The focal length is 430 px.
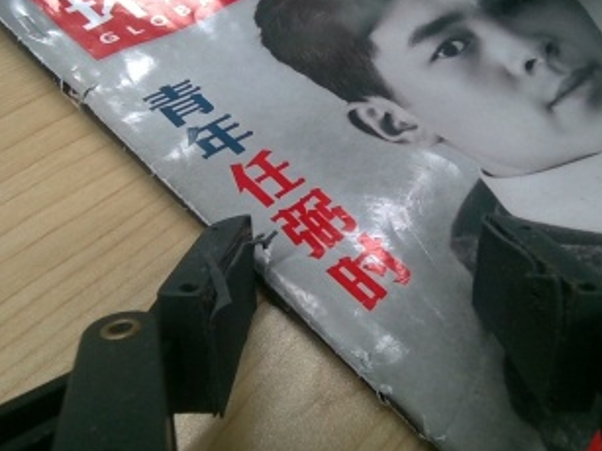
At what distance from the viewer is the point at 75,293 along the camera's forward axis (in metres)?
0.108

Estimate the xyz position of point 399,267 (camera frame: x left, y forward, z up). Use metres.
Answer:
(-0.022, 0.093, -0.009)

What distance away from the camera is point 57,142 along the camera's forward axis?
0.435 feet

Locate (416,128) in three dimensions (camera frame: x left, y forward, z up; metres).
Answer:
(-0.033, 0.119, 0.028)

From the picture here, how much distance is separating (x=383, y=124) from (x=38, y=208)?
0.326ft

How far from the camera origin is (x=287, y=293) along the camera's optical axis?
91 millimetres

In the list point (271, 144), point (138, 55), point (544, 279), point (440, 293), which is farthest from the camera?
point (138, 55)

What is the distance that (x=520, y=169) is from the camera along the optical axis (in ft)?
0.359

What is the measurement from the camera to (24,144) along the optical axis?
0.132 meters

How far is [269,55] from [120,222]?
71 millimetres

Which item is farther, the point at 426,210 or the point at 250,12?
the point at 250,12

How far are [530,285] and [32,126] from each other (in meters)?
0.145

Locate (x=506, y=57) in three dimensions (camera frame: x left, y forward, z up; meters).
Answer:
(-0.070, 0.139, 0.057)

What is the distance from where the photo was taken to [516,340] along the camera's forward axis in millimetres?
75

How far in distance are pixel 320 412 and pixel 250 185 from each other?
55 millimetres

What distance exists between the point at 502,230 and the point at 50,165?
0.407ft

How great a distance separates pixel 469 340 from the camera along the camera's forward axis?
8.6 cm

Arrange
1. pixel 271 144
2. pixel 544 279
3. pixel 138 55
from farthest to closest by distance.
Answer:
1. pixel 138 55
2. pixel 271 144
3. pixel 544 279

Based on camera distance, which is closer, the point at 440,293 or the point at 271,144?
the point at 440,293

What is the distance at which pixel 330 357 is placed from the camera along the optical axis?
9.9 centimetres

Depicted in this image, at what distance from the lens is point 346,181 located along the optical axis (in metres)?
0.105

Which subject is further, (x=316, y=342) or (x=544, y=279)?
(x=316, y=342)
